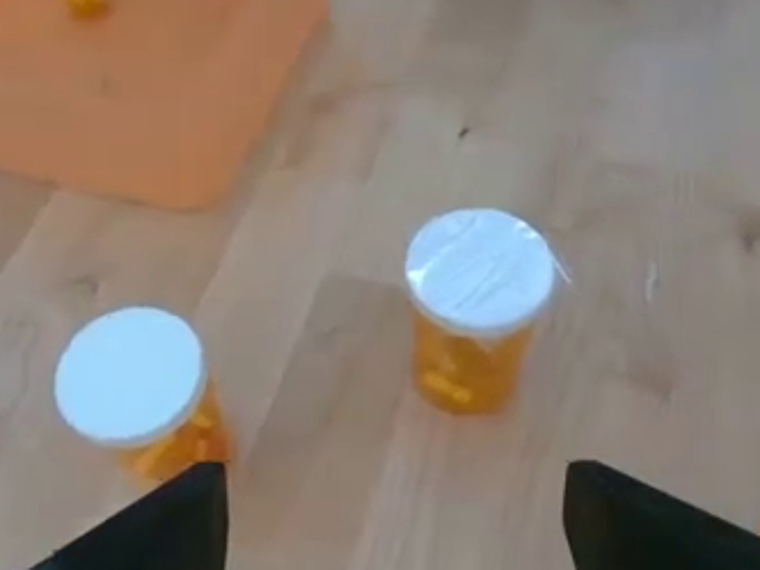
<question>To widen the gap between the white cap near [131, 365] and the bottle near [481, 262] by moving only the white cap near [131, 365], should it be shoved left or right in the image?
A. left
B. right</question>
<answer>A. left</answer>
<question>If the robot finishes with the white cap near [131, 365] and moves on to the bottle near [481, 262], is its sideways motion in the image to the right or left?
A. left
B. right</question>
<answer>B. right</answer>
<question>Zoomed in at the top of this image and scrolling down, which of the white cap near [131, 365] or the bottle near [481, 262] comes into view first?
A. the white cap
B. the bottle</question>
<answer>B. the bottle</answer>
